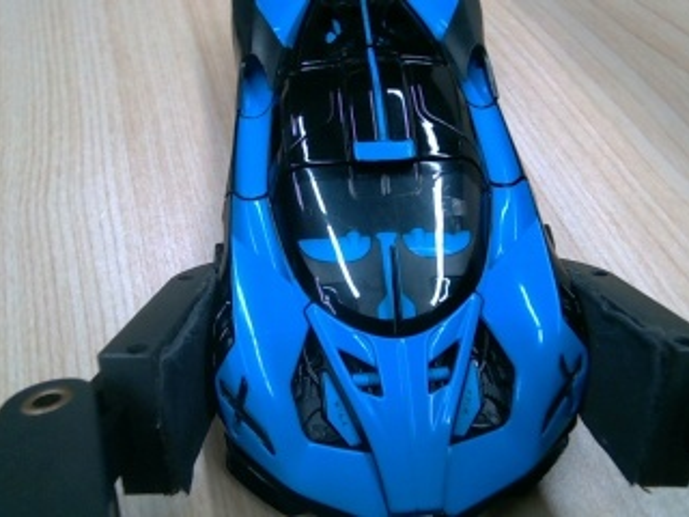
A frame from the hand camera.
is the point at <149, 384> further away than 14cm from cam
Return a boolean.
false
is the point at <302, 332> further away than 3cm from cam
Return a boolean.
true
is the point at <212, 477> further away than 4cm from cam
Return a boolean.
true
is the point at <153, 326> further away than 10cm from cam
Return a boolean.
false
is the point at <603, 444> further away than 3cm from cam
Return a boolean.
true
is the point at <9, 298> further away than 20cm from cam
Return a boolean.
false
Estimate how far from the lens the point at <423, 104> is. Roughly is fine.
8cm
